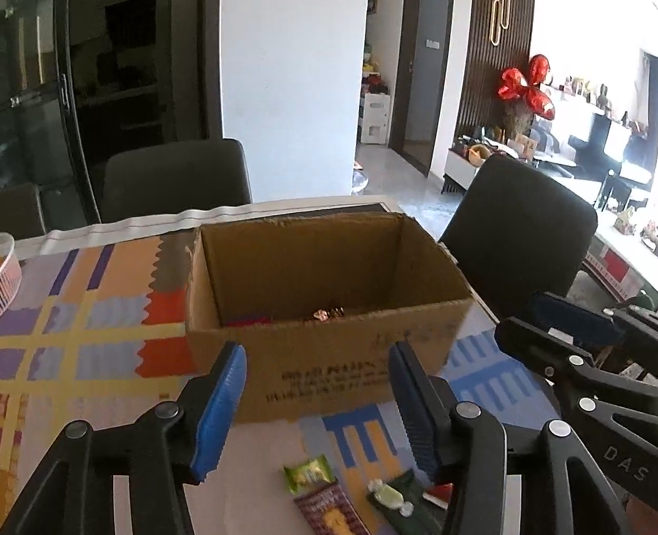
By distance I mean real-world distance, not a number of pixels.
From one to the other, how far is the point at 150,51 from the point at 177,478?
365.3 centimetres

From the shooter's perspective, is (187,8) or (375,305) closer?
(375,305)

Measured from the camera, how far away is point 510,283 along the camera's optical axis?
715mm

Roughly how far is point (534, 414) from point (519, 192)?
0.577 metres

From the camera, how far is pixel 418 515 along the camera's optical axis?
8.70 inches

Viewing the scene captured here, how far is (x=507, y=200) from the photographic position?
0.725m

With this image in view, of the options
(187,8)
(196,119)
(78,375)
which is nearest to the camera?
(78,375)

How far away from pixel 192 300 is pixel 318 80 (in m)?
1.251

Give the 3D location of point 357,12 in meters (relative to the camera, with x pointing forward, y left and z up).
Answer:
(1.034, -0.128, 1.045)

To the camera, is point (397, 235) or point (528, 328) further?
point (397, 235)

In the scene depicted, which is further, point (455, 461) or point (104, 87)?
point (104, 87)

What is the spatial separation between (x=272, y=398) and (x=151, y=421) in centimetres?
21.8

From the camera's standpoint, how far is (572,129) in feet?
8.622

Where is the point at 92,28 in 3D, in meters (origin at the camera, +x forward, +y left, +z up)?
(1.956, 2.382, 2.448)

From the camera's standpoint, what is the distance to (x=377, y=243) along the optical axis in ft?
1.210

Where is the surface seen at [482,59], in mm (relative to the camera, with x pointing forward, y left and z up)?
(1900, -1179, 1563)

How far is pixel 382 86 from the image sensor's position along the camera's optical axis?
321.1cm

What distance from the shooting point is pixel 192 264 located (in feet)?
0.838

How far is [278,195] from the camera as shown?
4.839ft

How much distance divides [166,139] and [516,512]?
5.991 feet

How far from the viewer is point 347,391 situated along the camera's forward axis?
292 mm

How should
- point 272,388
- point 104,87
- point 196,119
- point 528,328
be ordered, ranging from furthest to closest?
1. point 104,87
2. point 196,119
3. point 272,388
4. point 528,328

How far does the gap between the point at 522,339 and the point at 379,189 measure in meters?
2.517
